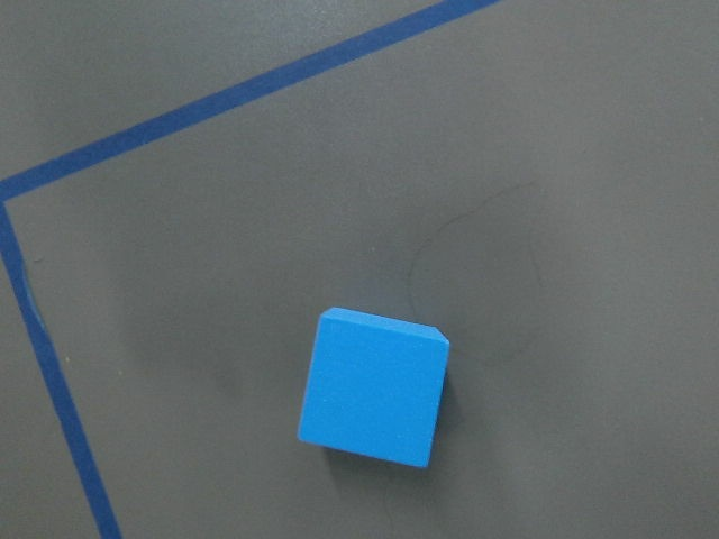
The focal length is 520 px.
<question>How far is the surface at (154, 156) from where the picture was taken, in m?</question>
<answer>0.246 m or so.</answer>
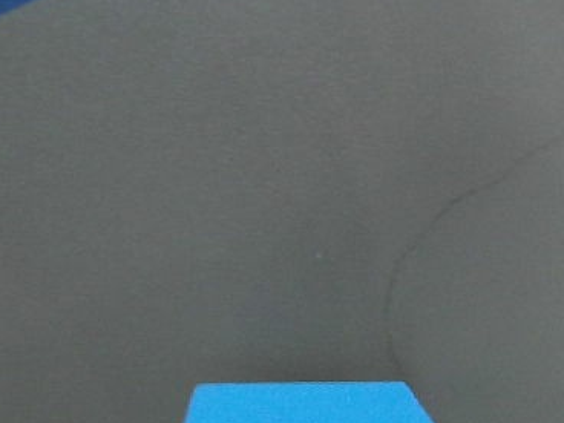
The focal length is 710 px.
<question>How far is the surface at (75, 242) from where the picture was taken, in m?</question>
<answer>0.176 m or so.</answer>
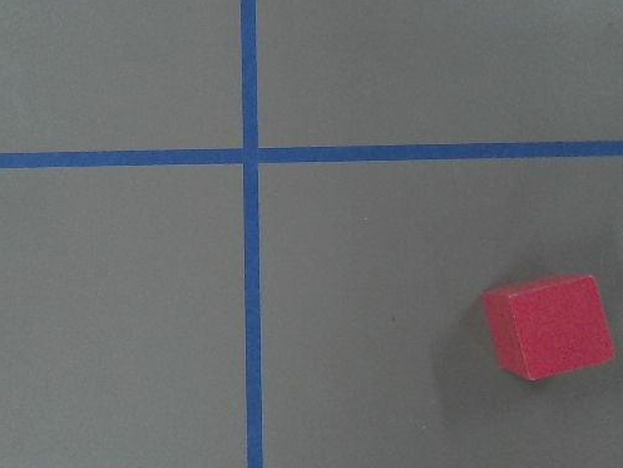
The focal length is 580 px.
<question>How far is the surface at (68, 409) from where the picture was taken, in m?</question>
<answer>0.372 m or so.</answer>
